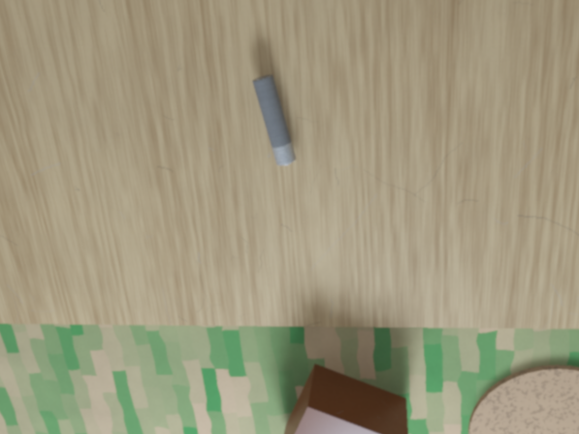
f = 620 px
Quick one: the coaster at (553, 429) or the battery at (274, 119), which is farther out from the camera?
the coaster
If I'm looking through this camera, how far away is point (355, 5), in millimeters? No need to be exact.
288 millimetres
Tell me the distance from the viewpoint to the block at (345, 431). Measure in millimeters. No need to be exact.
340 millimetres
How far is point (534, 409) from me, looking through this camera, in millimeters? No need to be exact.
359 millimetres
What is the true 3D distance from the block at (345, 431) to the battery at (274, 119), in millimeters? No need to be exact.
175 millimetres
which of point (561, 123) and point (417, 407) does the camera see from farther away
point (417, 407)
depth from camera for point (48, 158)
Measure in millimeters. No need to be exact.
340 millimetres
